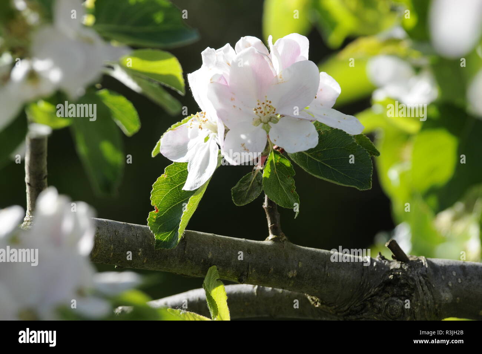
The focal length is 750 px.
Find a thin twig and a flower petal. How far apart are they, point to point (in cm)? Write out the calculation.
Thin twig: at (35, 173), depth ≈ 34.2 cm
Flower petal: at (251, 75), depth ≈ 31.2 cm
Offset across the image ≈ 10.6 cm
Depth offset = 34.2 - 31.2 = 3.0 cm
Total distance = sqrt(offset across the image^2 + depth offset^2) = sqrt(10.6^2 + 3.0^2) = 11.0 cm
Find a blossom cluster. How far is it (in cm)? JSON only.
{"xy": [254, 106], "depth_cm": 31.5}
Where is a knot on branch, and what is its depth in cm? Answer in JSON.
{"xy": [390, 294], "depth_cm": 38.1}
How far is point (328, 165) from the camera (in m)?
0.33
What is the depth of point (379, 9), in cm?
50.0
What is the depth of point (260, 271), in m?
0.36
